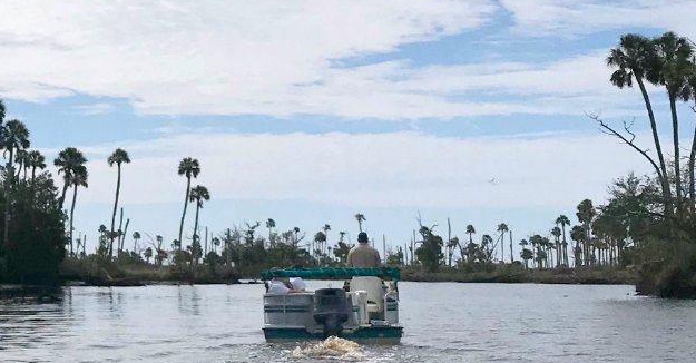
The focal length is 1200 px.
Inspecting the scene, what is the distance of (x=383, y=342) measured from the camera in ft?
101

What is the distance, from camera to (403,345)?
3267 cm

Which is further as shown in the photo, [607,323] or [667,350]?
[607,323]

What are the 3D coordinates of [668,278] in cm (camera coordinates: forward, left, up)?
(7539, -1996, -606)

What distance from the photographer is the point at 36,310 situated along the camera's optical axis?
61973mm

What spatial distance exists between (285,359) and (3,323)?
23475mm

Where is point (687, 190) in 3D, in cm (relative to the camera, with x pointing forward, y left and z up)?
(7894, -2216, -61)

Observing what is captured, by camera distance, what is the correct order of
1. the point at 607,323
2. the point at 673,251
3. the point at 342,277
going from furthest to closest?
the point at 673,251
the point at 607,323
the point at 342,277

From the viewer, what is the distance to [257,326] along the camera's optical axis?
145 ft

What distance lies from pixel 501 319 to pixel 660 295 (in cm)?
2729

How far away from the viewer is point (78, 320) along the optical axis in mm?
50195

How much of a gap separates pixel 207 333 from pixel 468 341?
9138 mm

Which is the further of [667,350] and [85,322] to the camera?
[85,322]

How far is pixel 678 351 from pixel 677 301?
39.6 meters

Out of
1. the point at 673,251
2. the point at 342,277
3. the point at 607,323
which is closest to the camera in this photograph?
the point at 342,277

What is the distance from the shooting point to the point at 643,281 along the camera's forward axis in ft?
263

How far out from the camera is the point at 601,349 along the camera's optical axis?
3318cm

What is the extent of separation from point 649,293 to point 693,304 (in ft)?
51.1

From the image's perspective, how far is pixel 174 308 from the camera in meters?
65.4

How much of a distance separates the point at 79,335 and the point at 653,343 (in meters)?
18.0

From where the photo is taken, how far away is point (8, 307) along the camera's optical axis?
212 ft

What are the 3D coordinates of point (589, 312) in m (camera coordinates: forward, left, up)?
(59.53, -11.88, -6.43)

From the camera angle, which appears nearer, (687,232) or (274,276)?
(274,276)
